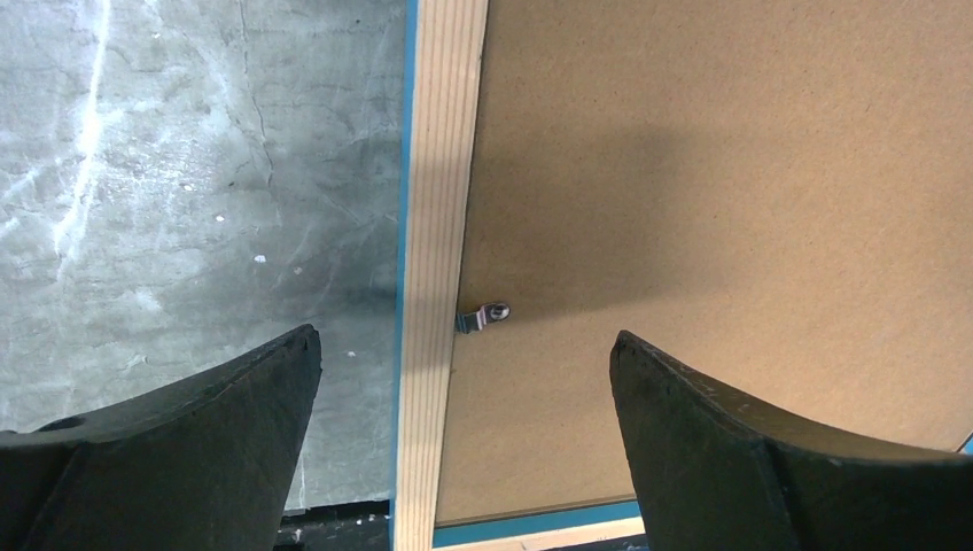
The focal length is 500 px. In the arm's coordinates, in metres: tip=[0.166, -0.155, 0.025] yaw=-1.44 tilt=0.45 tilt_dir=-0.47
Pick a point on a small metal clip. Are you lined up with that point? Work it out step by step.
Small metal clip: at (495, 312)
Going straight down, the gripper lands at: (455, 312)
Offset right in the image ≈ 0.014 m
Offset up in the image ≈ -0.003 m
Image right, in the arm's axes = (cos(yaw), sin(yaw)) = (cos(-1.44), sin(-1.44)) = (0.130, -0.991)
Image up, in the arm's axes = (-sin(yaw), cos(yaw)) = (0.991, 0.130)
Move = offset right × image right + offset up × image up = 0.014 × (0.130, -0.991) + (-0.003) × (0.991, 0.130) = (-0.001, -0.014) m
Goal = tip + move = (0.166, -0.155) + (-0.001, -0.014) = (0.165, -0.169) m
Distance to move = √((-0.001)² + (-0.014)²) = 0.014 m
Lined up (within 0.02 m)? 0.014 < 0.02, so yes
